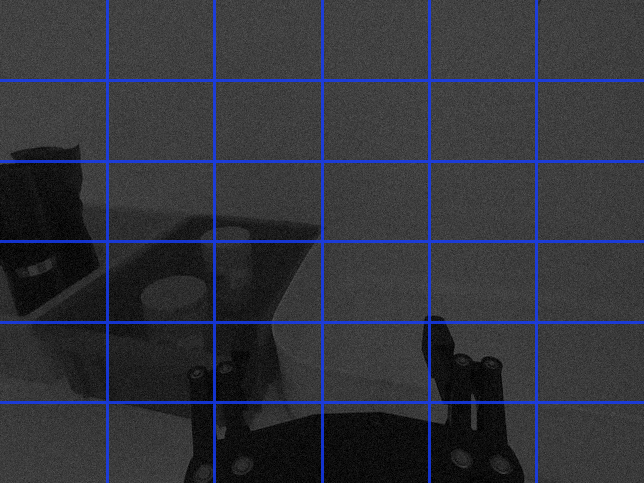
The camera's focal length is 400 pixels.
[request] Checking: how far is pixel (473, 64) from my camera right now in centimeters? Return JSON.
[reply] {"result_cm": 38.3}
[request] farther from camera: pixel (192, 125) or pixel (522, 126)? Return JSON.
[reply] {"result": "pixel (192, 125)"}
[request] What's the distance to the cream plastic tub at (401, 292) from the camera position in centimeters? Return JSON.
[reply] {"result_cm": 41.9}
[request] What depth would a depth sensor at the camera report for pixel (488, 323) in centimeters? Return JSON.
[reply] {"result_cm": 37.3}
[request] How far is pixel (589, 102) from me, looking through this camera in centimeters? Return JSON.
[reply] {"result_cm": 37.0}
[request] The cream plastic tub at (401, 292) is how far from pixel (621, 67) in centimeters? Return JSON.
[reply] {"result_cm": 28.6}
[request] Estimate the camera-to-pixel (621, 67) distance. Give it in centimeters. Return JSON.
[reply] {"result_cm": 35.1}
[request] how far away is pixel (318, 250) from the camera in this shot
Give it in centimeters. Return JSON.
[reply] {"result_cm": 39.3}
